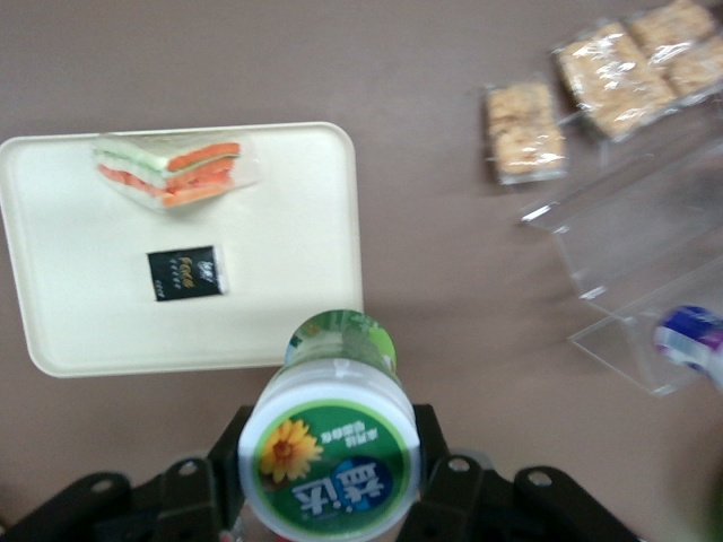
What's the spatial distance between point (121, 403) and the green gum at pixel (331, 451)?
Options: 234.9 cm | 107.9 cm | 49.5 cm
49.5 cm
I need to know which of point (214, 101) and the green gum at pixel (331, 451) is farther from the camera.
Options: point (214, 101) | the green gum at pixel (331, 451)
point (214, 101)
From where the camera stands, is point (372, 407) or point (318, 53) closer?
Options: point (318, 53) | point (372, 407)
point (372, 407)
